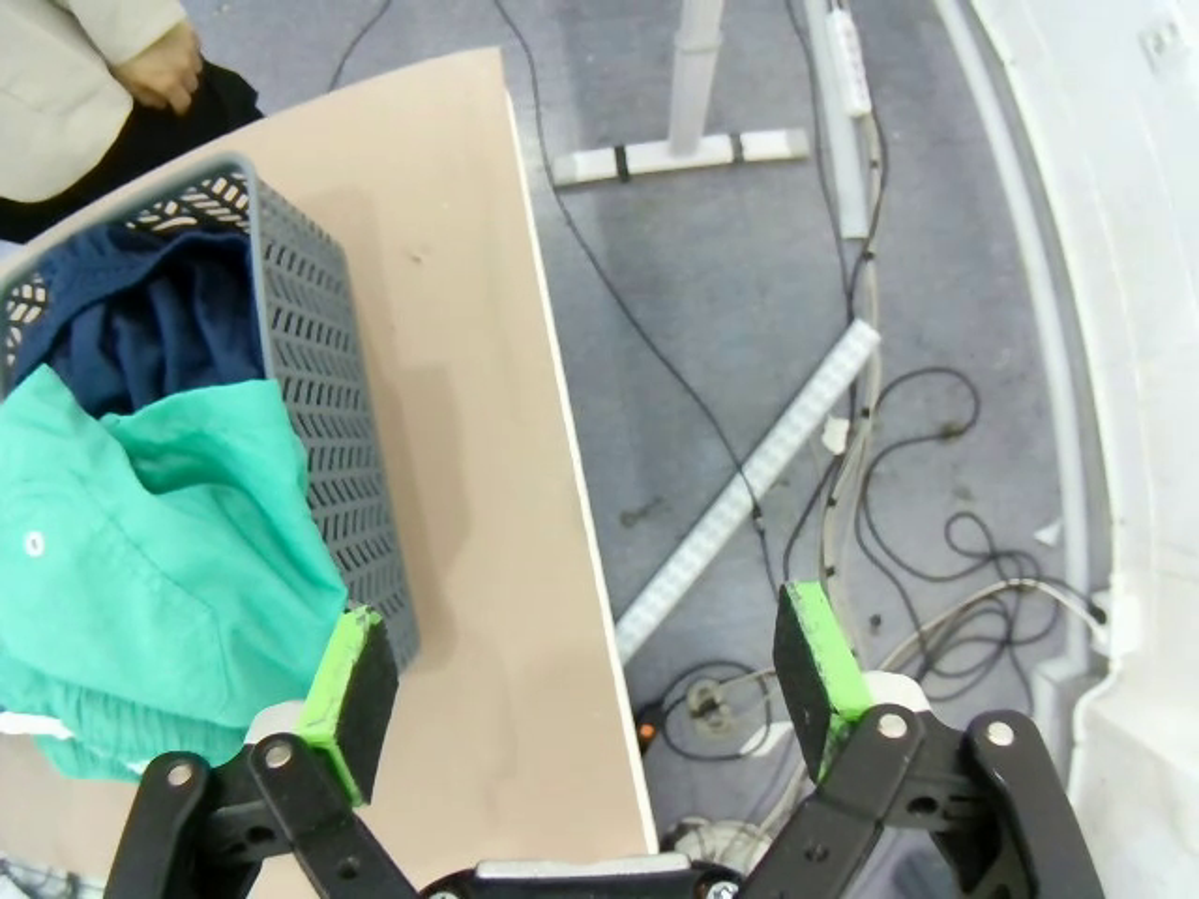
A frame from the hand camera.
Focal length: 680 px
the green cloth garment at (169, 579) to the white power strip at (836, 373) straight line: 1198 millimeters
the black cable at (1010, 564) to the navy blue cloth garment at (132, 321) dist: 1467 millimeters
